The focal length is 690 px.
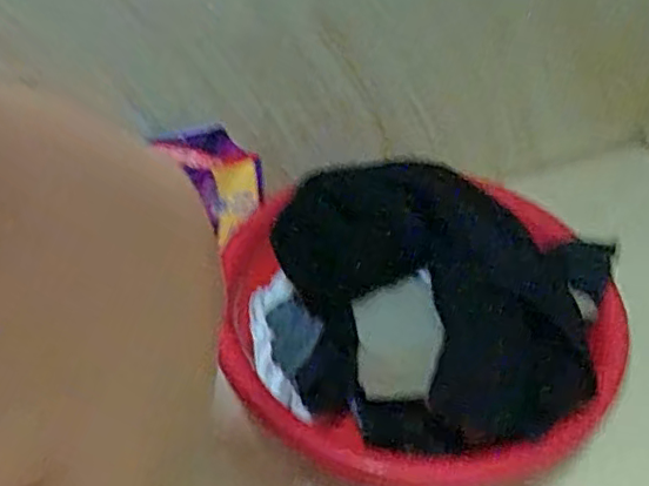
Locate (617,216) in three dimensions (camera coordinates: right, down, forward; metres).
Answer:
(0.430, -0.039, 1.016)

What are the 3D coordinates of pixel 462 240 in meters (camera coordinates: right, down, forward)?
(0.122, -0.003, 0.611)

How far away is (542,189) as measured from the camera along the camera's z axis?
1.02 meters

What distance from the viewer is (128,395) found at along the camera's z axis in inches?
21.73

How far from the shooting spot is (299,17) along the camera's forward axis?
0.66 metres

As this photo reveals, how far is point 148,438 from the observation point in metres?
0.55

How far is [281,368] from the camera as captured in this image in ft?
2.13

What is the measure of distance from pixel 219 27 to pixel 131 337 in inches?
12.73

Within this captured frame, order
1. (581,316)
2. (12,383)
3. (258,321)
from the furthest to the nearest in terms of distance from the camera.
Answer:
(258,321), (581,316), (12,383)

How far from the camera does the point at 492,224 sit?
61.2cm

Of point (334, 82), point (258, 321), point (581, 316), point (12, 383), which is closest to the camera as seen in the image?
point (12, 383)

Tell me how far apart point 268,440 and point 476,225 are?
0.863 ft

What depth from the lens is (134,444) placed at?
21.43 inches

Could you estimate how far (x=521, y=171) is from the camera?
103.2cm

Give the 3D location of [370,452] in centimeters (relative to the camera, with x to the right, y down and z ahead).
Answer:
(3.4, 15.6, 51.4)

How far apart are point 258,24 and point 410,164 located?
20.9 centimetres

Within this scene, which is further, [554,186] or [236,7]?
[554,186]

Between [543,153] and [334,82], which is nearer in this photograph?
[334,82]

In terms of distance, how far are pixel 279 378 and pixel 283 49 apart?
1.069 ft

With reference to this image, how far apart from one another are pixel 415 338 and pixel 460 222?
0.399 feet

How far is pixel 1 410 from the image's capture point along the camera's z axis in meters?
0.52

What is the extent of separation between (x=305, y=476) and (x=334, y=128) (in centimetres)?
41.4

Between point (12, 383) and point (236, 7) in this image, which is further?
point (236, 7)
